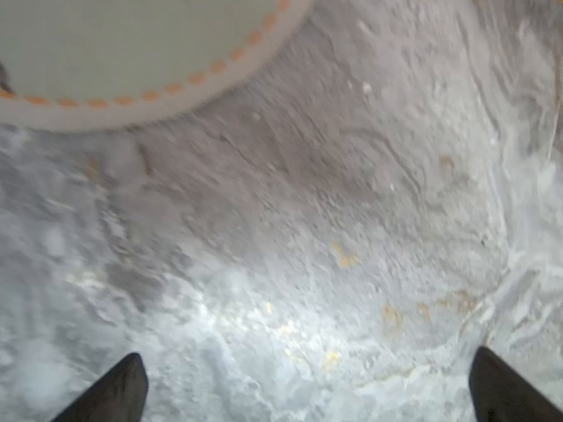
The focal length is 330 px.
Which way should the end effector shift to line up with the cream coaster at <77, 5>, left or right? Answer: left
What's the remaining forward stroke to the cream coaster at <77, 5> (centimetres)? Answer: 4.5
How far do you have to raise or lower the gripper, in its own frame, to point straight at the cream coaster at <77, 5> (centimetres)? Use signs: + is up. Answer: 8.6
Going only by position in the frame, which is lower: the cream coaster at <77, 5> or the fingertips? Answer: the fingertips
